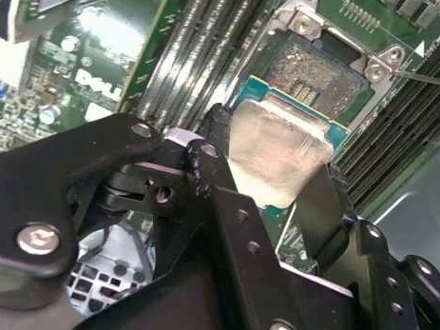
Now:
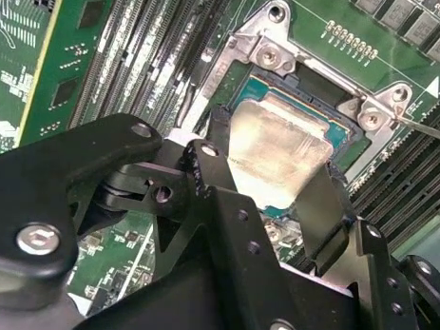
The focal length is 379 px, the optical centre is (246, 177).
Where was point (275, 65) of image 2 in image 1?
[306, 32]
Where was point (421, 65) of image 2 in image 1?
[411, 32]
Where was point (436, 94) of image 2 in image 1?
[422, 54]
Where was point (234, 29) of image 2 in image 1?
[277, 5]
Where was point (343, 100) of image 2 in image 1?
[354, 59]
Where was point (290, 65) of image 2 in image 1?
[317, 32]
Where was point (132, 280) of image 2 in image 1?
hidden
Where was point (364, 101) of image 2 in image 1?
[370, 59]
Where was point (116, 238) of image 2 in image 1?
hidden
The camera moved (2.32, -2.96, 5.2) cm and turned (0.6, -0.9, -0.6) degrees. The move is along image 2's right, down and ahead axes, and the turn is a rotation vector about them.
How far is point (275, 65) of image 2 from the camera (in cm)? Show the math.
In image 1: (306, 32)
Lens distortion: small
With the camera's turn undone = (306, 32) rotated by (-0.6, 0.9, 0.6) degrees = (313, 37)
Parallax in x = 313 - 275 = 38 px
Pixels from centre = 313 - 246 = 67 px
Depth = (focal length · move right - pixels from centre · move ahead) / parallax = (379 · 2.32 - 67 · 5.2) / 38 = (879.28 - 348.4) / 38 = 530.88 / 38 = 14.0 cm
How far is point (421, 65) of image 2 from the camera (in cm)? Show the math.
In image 1: (411, 32)
Lens distortion: small
With the camera's turn undone = (411, 32) rotated by (-0.6, 0.9, 0.6) degrees = (419, 37)
Parallax in y = 37 - 65 = -28 px
Pixels from centre = 37 - 177 = -140 px
Depth = (focal length · move down - pixels from centre · move ahead) / parallax = (379 · (-2.96) - (-140) · 5.2) / (-28) = (-1121.84 - (-728)) / (-28) = -393.84 / (-28) = 14.1 cm
